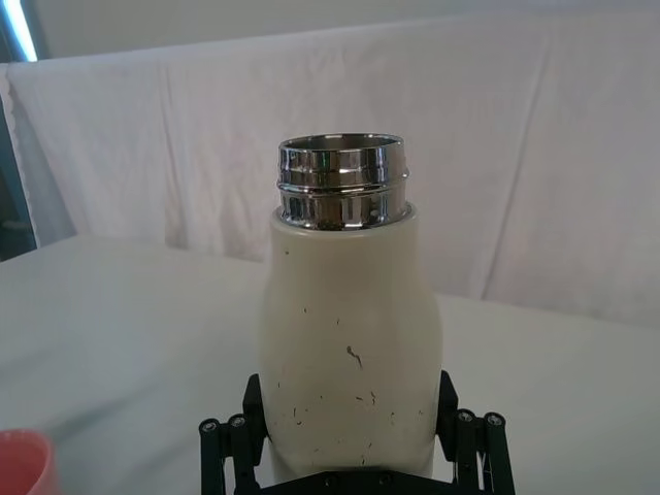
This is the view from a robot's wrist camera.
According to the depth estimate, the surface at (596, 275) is 0.46 metres from the camera.
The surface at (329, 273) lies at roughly 0.12 metres from the camera.
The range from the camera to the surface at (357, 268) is 0.12 metres.
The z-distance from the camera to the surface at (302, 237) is 0.12 metres.
